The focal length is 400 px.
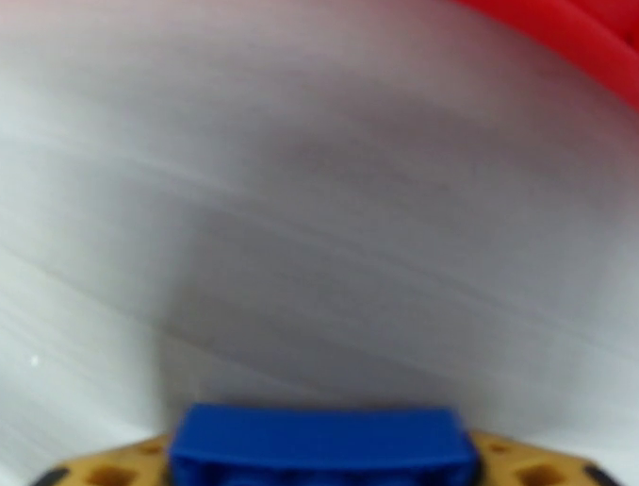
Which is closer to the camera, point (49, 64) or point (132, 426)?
point (49, 64)

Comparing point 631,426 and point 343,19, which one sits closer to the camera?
point 343,19

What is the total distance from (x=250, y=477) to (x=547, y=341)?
7.8 cm

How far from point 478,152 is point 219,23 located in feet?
0.20

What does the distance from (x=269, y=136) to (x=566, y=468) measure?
0.310 feet

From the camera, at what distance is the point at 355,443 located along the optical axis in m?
0.08

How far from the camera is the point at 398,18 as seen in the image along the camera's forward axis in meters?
0.07

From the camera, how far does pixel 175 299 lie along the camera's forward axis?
0.09m

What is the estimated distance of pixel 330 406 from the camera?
9.1 cm

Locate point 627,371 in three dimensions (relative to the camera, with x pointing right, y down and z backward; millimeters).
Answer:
(95, 38, -86)

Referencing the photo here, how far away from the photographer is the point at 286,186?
8.0cm

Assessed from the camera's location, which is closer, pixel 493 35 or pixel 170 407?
pixel 493 35

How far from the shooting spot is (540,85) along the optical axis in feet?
0.23

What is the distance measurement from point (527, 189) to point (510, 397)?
5.4cm

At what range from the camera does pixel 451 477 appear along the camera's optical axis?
70mm

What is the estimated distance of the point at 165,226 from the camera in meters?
0.08

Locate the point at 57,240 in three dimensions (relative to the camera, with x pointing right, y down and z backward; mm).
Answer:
(-68, -1, -85)

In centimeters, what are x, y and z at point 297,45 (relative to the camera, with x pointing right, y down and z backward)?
(-0.5, -4.0, -7.3)

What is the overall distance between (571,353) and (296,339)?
0.239 feet

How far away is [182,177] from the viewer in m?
0.08

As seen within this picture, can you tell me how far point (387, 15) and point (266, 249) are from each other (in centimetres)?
5.6
